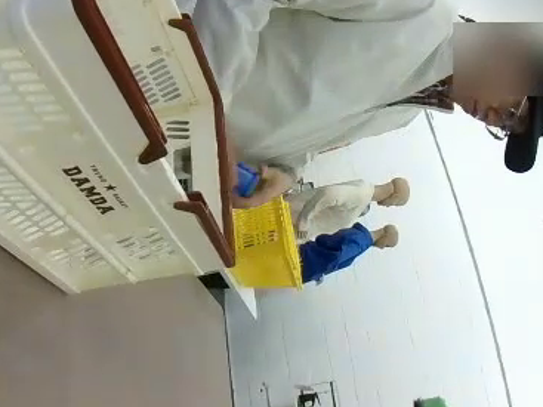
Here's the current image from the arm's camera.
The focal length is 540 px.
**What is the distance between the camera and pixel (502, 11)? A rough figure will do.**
Roughly 19 feet.

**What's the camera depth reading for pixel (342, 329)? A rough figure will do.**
About 16 feet from the camera.

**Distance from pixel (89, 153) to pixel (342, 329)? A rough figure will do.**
About 16 feet, straight-line.

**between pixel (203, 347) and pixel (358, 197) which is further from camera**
Pixel (358, 197), I'd say.

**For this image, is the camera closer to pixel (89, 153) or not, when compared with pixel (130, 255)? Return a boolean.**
True

